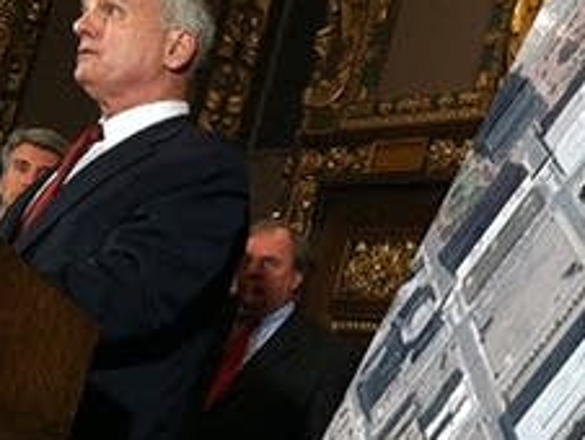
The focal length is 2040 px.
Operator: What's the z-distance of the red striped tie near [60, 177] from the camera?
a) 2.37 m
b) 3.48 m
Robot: b) 3.48 m
